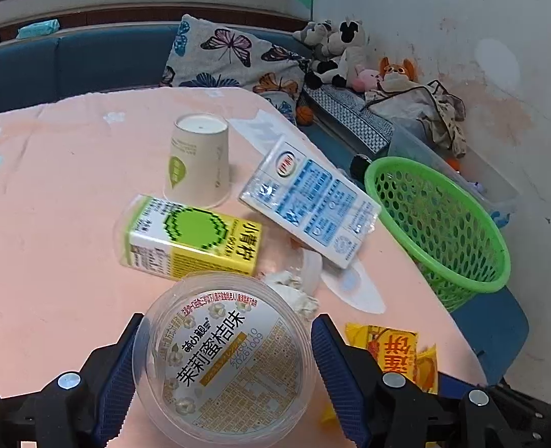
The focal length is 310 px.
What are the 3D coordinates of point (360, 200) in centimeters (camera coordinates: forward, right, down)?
(25.8, 7.2, -2.0)

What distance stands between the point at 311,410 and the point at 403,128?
87.5 centimetres

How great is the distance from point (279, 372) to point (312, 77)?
56.01 inches

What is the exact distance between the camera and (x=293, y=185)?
0.821ft

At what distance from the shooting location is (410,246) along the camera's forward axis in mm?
337

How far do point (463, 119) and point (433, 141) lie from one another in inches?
6.00

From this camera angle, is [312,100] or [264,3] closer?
[312,100]

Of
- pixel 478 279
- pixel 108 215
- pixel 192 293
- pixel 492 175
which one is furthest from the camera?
pixel 492 175

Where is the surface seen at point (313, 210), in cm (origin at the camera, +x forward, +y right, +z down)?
(25.2, 3.1, -1.1)

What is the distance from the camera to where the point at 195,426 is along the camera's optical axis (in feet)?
0.28

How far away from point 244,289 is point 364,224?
0.543ft

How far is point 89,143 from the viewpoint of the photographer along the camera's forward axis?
367 millimetres

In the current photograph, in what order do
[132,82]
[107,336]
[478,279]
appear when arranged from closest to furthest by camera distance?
[107,336] → [478,279] → [132,82]

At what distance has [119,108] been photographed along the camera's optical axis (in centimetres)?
46.5

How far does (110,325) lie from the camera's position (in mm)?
198

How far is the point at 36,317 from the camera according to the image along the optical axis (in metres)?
0.18

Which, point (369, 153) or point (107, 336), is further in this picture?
point (369, 153)

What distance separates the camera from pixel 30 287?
19.7cm

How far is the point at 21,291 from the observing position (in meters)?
0.19

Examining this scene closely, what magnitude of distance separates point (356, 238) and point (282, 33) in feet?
4.67

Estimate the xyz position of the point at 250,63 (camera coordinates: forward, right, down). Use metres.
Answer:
(1.162, -0.081, -0.655)

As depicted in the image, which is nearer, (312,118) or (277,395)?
(277,395)

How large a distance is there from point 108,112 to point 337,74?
107.2cm
